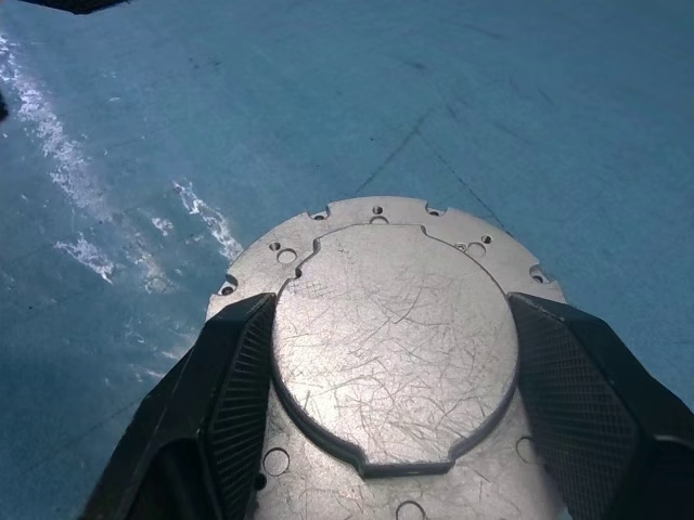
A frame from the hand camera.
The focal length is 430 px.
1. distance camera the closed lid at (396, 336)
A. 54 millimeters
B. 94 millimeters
B
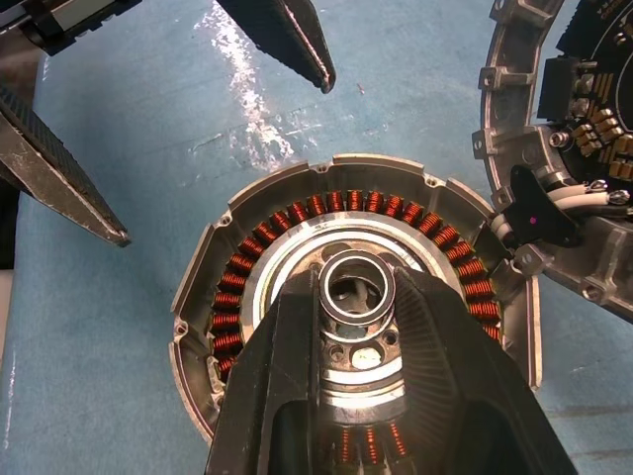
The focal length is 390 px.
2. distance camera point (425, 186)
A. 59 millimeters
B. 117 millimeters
B
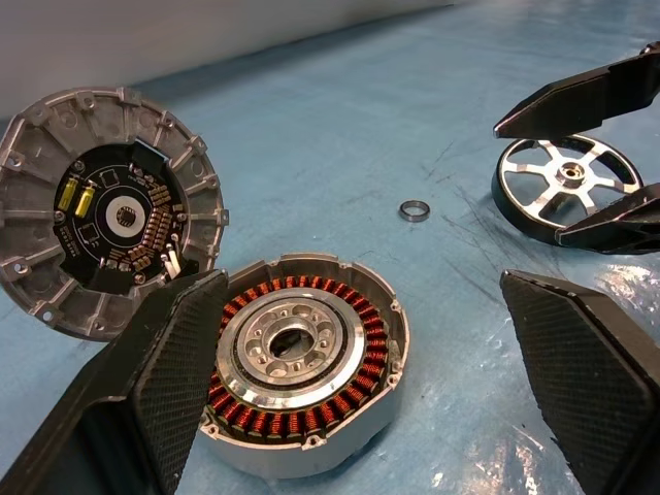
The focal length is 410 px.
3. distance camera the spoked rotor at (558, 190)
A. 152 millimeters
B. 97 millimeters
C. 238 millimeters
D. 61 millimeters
C
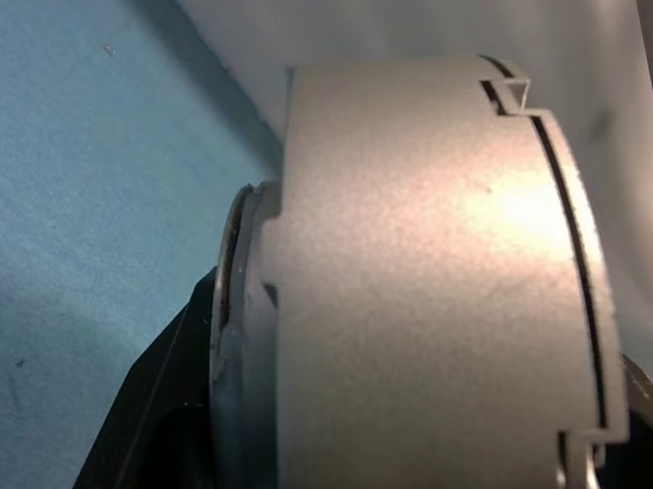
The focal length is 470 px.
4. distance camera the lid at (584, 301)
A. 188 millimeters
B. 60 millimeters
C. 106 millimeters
B
